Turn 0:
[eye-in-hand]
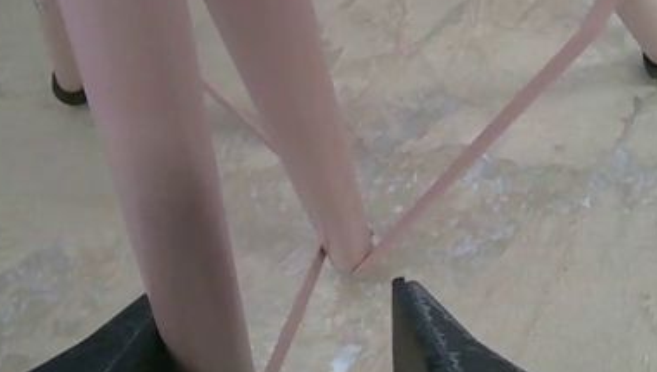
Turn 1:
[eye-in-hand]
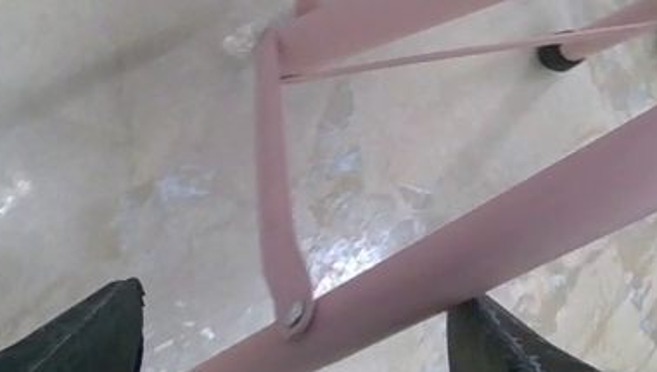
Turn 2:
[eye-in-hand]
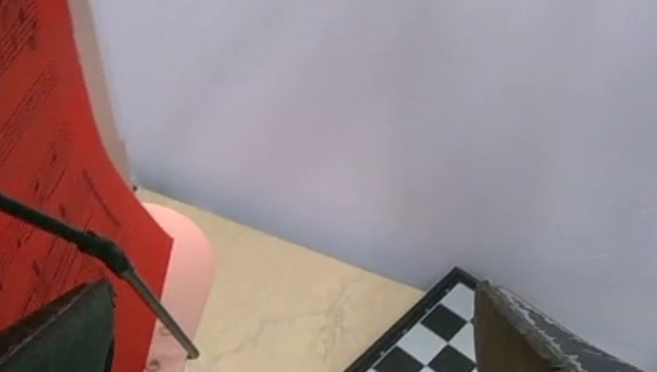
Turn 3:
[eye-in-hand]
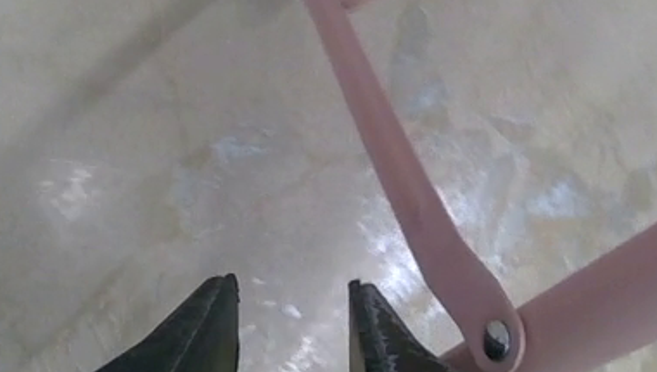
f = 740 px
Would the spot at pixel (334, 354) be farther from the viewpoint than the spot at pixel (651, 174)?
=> No.
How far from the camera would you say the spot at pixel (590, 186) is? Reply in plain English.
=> 30.3 centimeters, roughly.
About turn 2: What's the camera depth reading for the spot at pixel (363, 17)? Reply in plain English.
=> Roughly 65.6 centimeters from the viewpoint.
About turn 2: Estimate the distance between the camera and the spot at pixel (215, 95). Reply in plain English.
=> Roughly 79.2 centimeters.
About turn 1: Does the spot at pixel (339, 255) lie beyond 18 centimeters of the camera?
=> Yes.
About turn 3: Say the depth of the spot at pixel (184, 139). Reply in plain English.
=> Around 23.5 centimeters.
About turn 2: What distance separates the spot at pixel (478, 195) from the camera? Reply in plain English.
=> Roughly 72.2 centimeters from the viewpoint.
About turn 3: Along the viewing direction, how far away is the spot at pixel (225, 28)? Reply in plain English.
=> Roughly 24.2 centimeters.
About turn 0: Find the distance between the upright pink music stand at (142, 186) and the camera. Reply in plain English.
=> Roughly 8.7 centimeters.
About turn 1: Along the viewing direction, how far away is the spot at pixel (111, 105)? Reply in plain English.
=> It's roughly 27.4 centimeters from the lens.
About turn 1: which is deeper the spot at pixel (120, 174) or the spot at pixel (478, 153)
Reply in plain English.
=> The spot at pixel (478, 153) is more distant.
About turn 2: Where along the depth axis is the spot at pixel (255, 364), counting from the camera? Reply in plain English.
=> Close to 71.7 centimeters.
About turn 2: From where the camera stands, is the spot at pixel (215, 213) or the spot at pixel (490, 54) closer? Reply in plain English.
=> The closer one is the spot at pixel (490, 54).
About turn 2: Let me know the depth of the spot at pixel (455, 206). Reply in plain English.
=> It's about 74.2 centimeters away.
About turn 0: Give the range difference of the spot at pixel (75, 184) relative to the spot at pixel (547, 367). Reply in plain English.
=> Approximately 5.6 centimeters.
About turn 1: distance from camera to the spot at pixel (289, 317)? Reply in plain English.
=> Somewhere near 15.3 centimeters.
